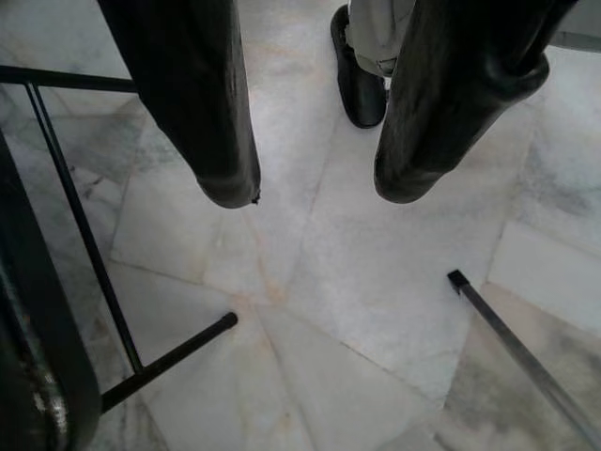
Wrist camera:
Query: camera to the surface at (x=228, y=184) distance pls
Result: 8.5 cm
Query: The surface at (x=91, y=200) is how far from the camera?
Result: 62.2 cm
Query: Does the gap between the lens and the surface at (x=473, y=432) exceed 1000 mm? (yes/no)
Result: No
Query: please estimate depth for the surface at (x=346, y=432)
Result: 62.9 cm
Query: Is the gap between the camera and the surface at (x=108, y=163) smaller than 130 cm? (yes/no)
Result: Yes
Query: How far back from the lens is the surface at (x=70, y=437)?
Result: 24.9 cm
